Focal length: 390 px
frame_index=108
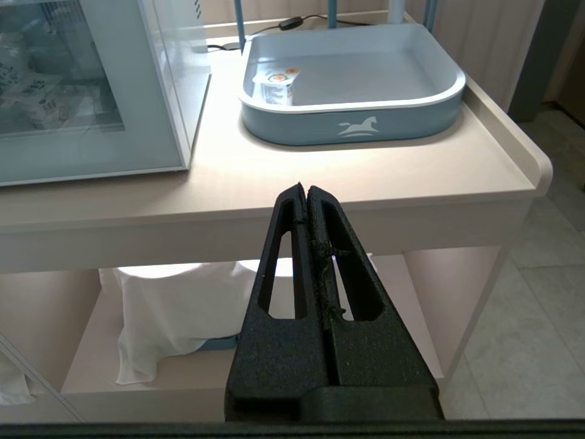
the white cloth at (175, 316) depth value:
0.779 m.
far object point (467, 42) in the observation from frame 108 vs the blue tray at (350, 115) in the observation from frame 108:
Point (467, 42) in the observation from frame 108.
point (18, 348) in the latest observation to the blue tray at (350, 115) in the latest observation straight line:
0.724 m.
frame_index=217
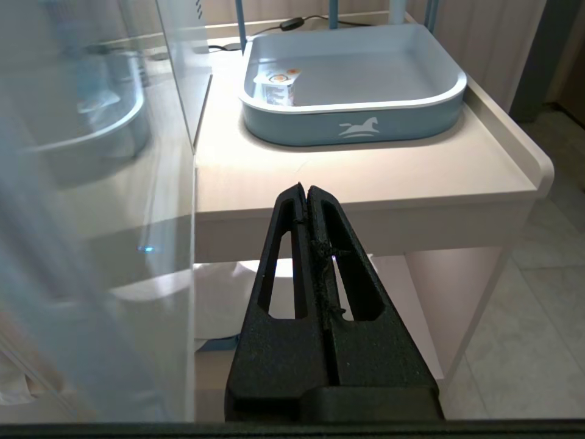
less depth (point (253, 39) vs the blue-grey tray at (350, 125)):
The blue-grey tray at (350, 125).
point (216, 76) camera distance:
0.763 m.
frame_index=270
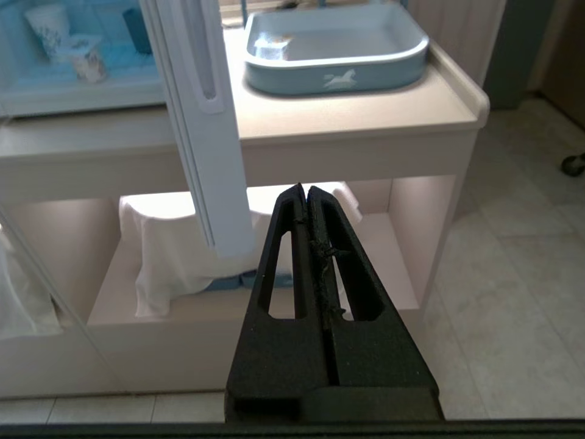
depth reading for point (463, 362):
1.270 m.
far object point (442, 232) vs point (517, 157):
Point (517, 157).
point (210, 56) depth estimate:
0.268 m.
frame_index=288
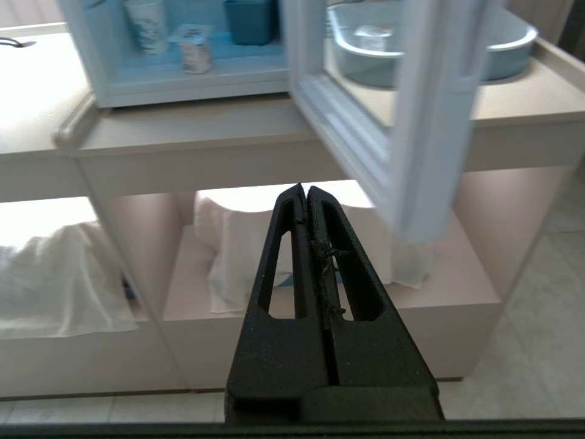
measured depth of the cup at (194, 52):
0.630 m.
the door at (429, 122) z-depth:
0.305 m.
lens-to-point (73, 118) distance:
0.623 m.
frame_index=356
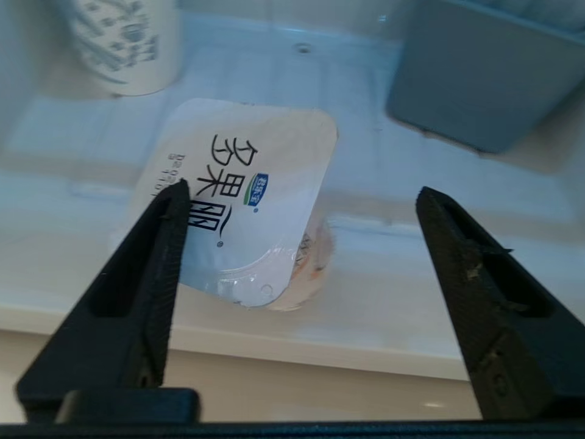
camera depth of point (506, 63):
0.177 m.
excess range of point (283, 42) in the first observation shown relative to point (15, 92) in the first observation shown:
0.359 m.
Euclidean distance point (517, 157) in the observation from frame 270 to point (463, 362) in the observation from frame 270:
1.157 m.
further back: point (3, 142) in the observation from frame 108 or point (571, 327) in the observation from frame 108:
Point (571, 327) in the observation from frame 108.
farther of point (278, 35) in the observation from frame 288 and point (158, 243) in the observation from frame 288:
Point (158, 243) in the observation from frame 288.
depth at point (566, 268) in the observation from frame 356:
0.187 m.
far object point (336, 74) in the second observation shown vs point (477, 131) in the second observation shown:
Point (336, 74) in the second observation shown.
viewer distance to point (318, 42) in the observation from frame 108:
0.794 m.
